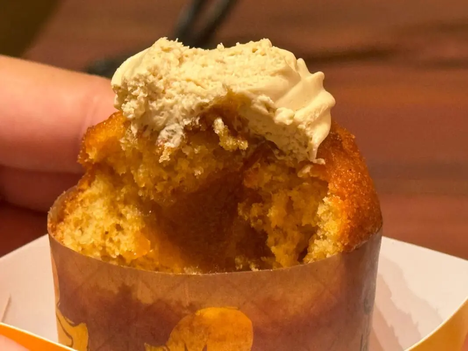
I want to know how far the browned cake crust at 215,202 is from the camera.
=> Judging by eye, the browned cake crust at 215,202 is 6.0 inches from the camera.
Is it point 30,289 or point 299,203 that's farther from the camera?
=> Checking point 30,289 against point 299,203, the farther from the camera turns out to be point 30,289.
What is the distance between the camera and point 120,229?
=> Point 120,229 has a depth from the camera of 6.0 inches.
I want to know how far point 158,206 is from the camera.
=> Point 158,206 lies at roughly 6.0 inches from the camera.
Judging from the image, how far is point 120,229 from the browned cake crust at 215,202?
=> Point 120,229 and the browned cake crust at 215,202 are 0.7 inches apart.
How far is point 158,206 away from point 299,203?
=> distance from point 158,206 to point 299,203 is roughly 1.1 inches
